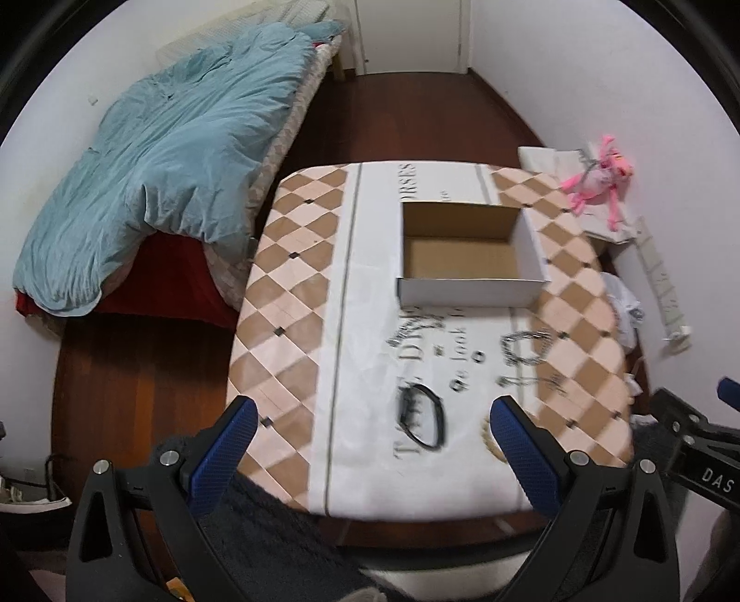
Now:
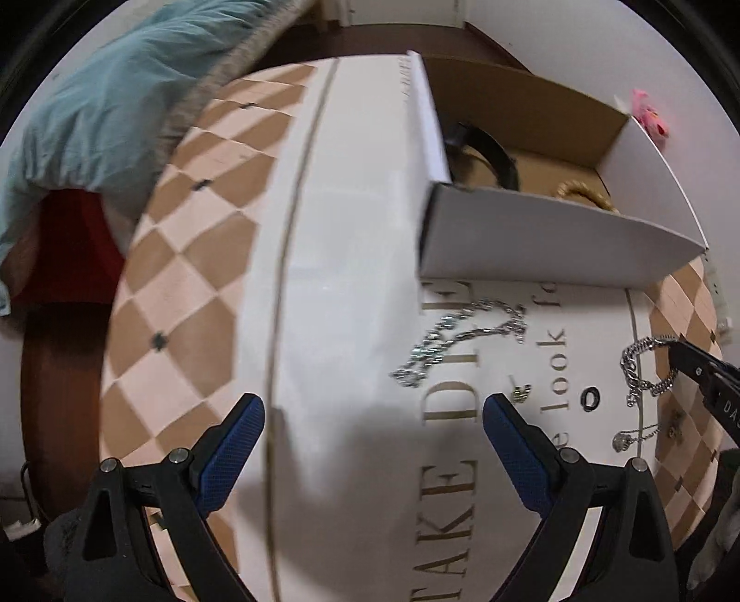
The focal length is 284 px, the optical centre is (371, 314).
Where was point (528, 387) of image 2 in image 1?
[443, 348]
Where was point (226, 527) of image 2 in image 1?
[310, 414]
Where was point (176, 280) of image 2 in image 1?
[287, 303]
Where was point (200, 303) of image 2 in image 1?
[304, 314]
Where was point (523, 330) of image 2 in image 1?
[442, 326]
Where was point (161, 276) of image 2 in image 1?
[277, 301]
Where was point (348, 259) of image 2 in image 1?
[371, 298]
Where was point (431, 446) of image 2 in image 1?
[402, 370]
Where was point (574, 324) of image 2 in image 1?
[472, 324]
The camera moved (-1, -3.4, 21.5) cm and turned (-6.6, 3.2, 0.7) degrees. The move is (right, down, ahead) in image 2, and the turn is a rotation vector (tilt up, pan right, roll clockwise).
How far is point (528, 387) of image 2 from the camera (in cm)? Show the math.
In image 1: (443, 348)
Lens distortion: too large to triangulate
Depth by eye ≈ 12.4 cm
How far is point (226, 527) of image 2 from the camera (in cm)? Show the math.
In image 1: (310, 414)
Lens distortion: too large to triangulate
Depth by eye ≈ 10.7 cm
